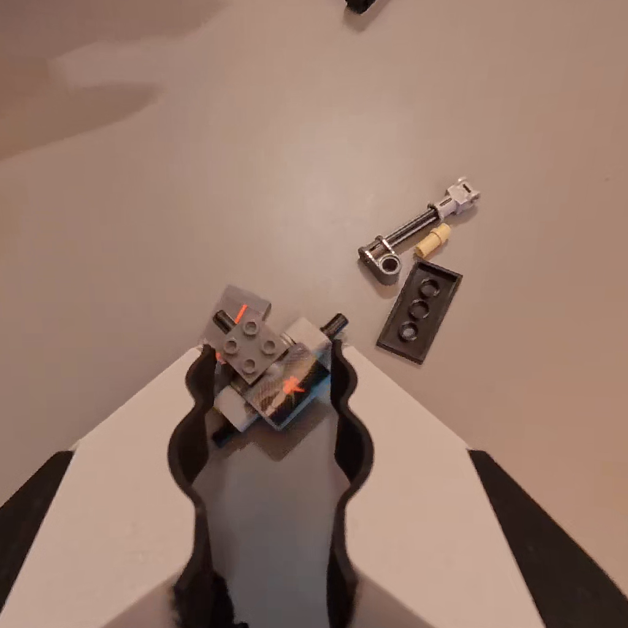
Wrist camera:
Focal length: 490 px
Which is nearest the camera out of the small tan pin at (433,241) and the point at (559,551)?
The point at (559,551).
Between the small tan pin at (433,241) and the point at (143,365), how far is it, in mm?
104 mm.
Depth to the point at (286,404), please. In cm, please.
14.5 cm.
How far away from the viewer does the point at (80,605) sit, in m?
0.057 m.
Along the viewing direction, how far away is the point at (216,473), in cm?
15.0 cm.
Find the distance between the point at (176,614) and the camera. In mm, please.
62 mm.
